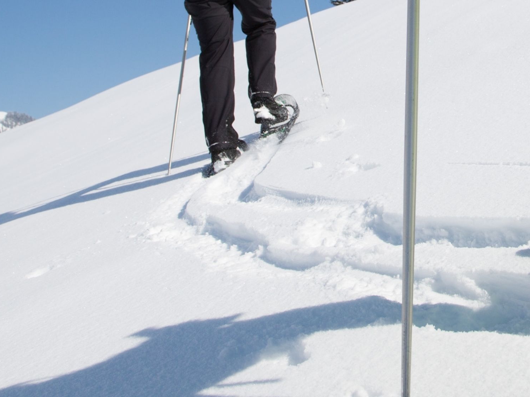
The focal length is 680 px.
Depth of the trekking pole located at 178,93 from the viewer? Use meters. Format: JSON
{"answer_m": 3.65}
